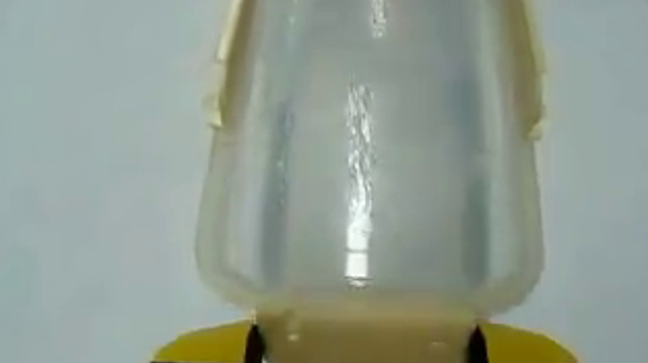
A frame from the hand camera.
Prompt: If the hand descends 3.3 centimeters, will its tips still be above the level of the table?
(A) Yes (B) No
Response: A

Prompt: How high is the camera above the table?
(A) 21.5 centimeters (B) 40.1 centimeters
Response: A

